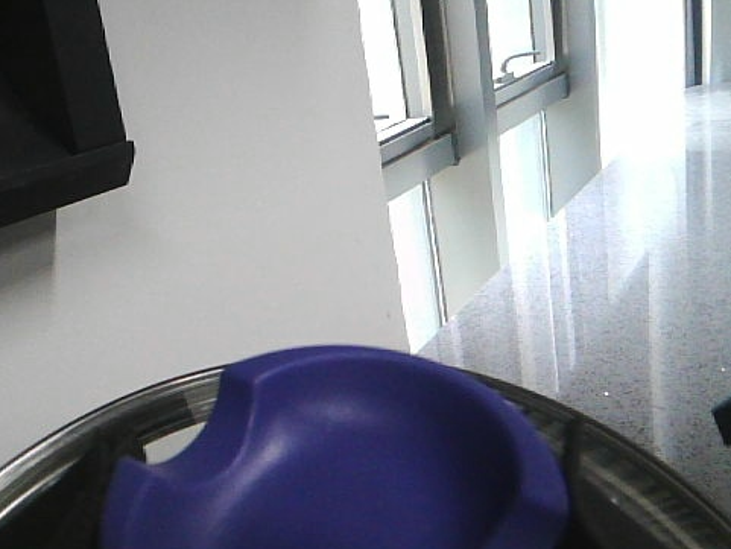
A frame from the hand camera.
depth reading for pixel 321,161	67.4 cm
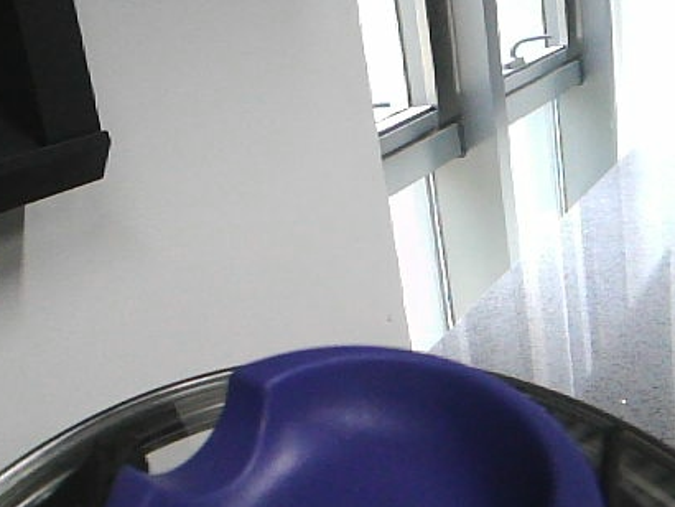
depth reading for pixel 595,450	17.8 cm
